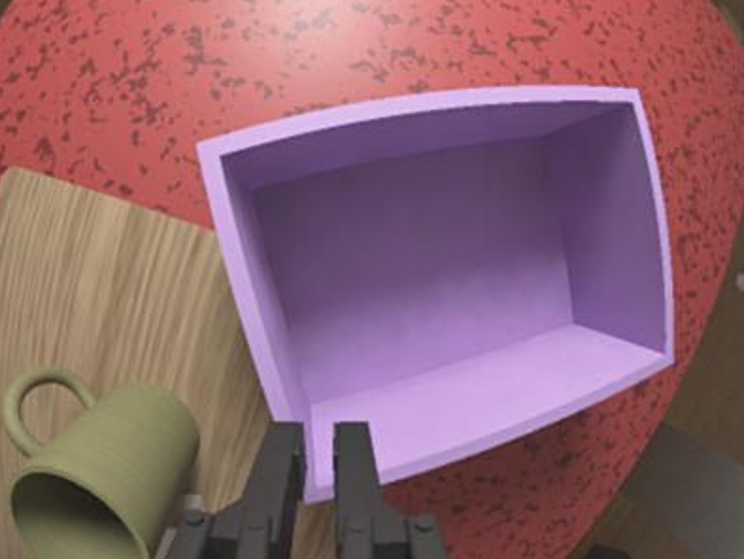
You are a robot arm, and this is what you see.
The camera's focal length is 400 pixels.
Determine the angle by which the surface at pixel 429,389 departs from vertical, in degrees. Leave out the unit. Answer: 0
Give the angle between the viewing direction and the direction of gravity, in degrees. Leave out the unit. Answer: 11
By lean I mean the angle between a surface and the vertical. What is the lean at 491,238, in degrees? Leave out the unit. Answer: 90
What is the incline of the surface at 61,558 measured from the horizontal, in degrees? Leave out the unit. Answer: 90
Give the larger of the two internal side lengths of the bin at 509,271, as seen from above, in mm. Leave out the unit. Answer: 187
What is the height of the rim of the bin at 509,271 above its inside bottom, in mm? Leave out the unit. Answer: 87
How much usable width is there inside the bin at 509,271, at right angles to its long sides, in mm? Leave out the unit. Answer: 131
